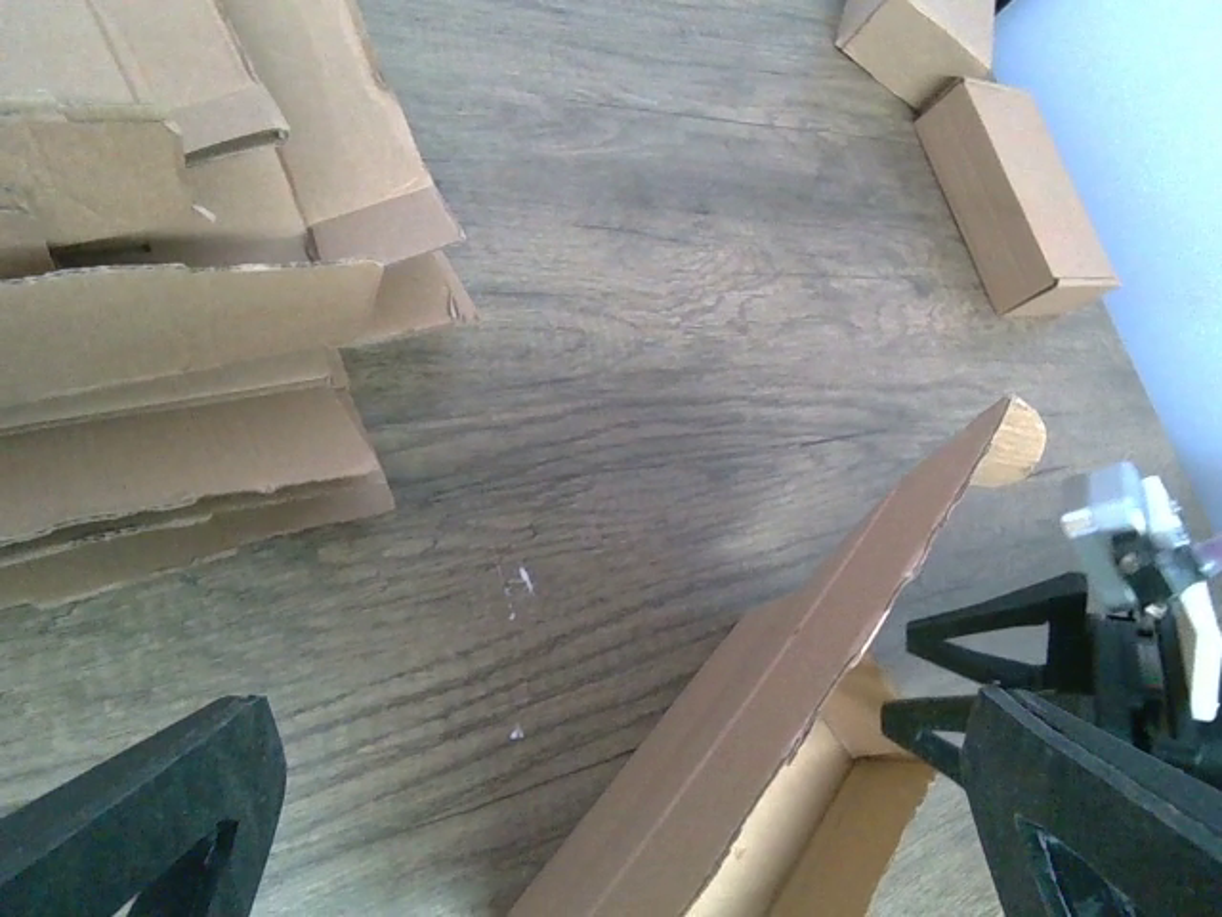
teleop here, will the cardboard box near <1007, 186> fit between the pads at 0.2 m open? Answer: Yes.
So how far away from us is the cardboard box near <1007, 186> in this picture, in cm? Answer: It's roughly 55.5 cm from the lens.
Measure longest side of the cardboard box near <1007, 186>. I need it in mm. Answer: My estimate is 195 mm.
